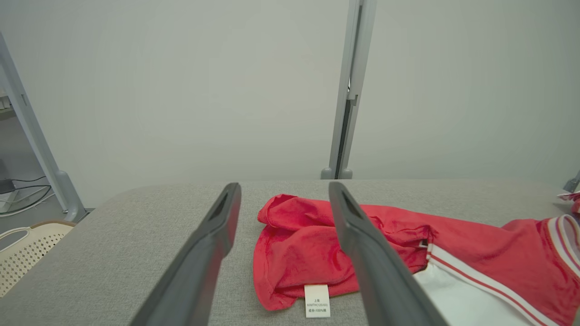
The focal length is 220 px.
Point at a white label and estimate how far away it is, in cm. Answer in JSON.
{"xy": [317, 299], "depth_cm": 23.3}
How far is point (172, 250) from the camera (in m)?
0.301
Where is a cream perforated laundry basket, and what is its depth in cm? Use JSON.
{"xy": [43, 238], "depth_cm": 67.9}
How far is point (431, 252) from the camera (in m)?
0.241
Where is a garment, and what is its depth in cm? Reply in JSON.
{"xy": [514, 259], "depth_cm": 24.3}
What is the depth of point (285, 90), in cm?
69.6
